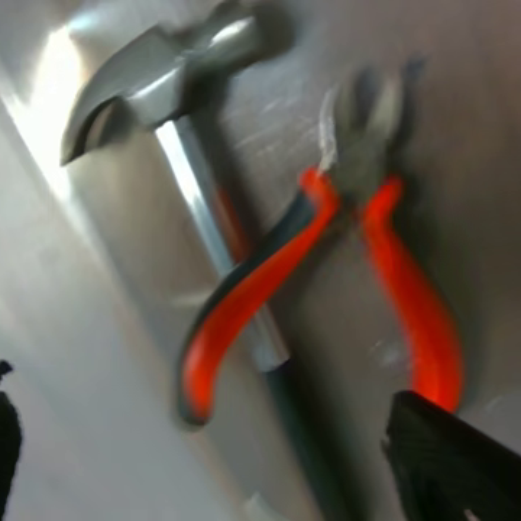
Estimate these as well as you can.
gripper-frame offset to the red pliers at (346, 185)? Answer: right: 4.2 centimeters, up: 3.4 centimeters and forward: 6.0 centimeters
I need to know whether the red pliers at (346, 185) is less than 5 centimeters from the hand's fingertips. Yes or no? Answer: no
